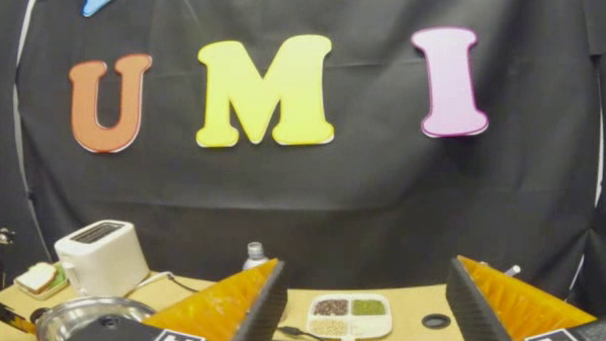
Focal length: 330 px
In this image, which is closer: the spot at [548, 92] or the spot at [200, 41]?
the spot at [548, 92]
Give me the depth of the spot at [336, 211]. (in cm)
79.3 centimeters
Does the spot at [374, 46] lie beyond 200 centimeters of the camera? Yes or no?
no
